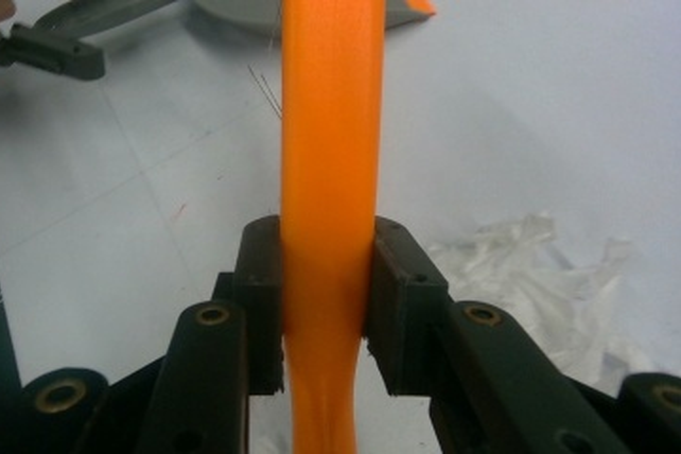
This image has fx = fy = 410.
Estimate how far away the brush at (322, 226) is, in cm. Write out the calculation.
Real size ≈ 2.0 cm
Endpoints: (280, 226), (373, 227)
Size in the image = √((373 - 280)² + (227 - 226)²) = 93 px
Depth = focal length × real size / size in the image = 410 × 2.0 / 93 = 8.8 cm
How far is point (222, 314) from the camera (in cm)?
7.3
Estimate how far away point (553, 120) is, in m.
0.224
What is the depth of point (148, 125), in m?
0.274
